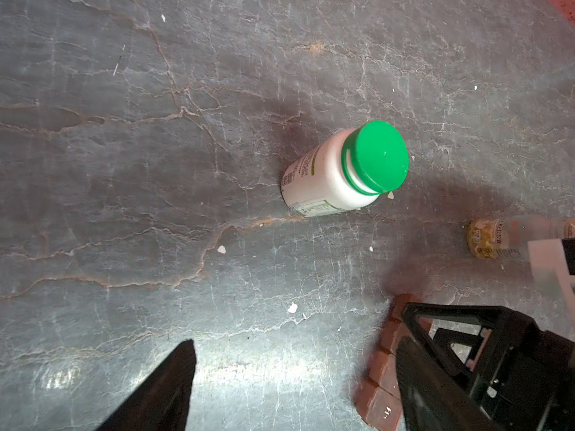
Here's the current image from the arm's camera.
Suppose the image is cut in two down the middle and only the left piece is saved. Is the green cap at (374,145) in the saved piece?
no

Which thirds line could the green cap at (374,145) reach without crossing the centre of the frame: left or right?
right

